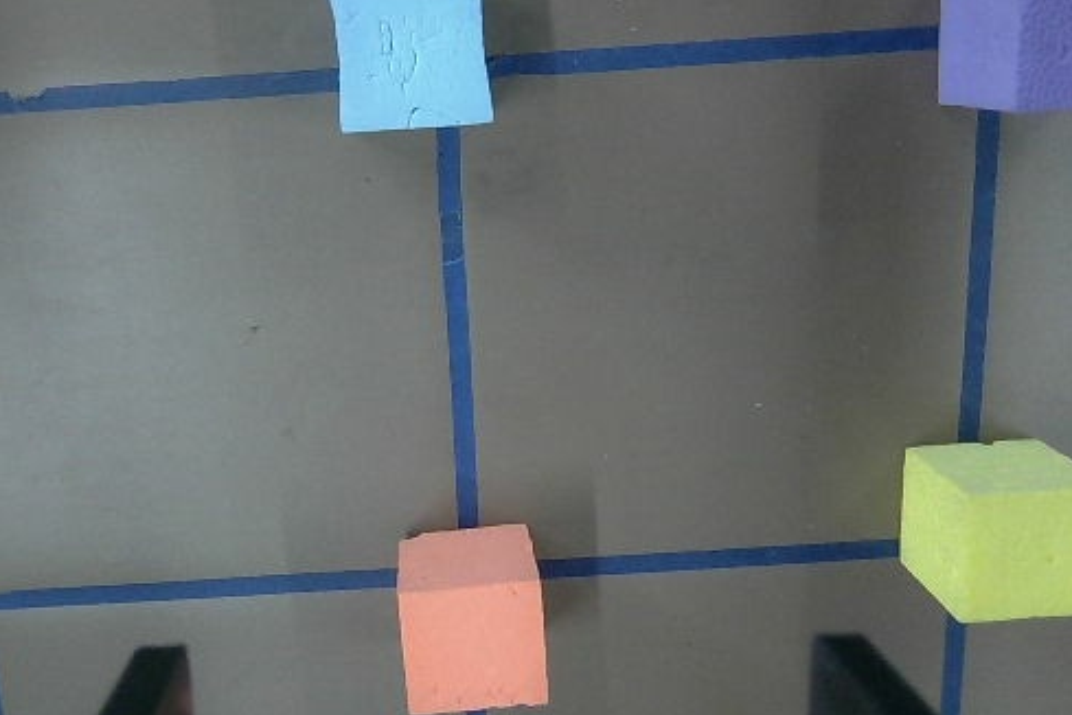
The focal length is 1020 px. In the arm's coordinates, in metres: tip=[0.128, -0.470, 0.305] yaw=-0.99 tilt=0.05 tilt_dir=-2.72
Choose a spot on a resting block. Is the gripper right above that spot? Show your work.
Resting block: pixel (1007, 520)
Where the gripper would land: (451, 314)
Error right in the picture ≈ 0.227 m
Error up in the picture ≈ -0.082 m
Picture right, in the arm's axes = (cos(yaw), sin(yaw)) = (cos(-0.99), sin(-0.99)) = (0.549, -0.836)
Picture up, in the arm's axes = (-sin(yaw), cos(yaw)) = (0.836, 0.549)
Move = error right * picture right + error up * picture up = 0.227 * (0.549, -0.836) + (-0.082) * (0.836, 0.549) = (0.056, -0.235) m
Goal = tip + move = (0.128, -0.470) + (0.056, -0.235) = (0.184, -0.705) m
Length of the move = sqrt(0.056^2 + (-0.235)^2) = 0.242 m
Lined up (within 0.02 m)? 0.242 >= 0.02, so no
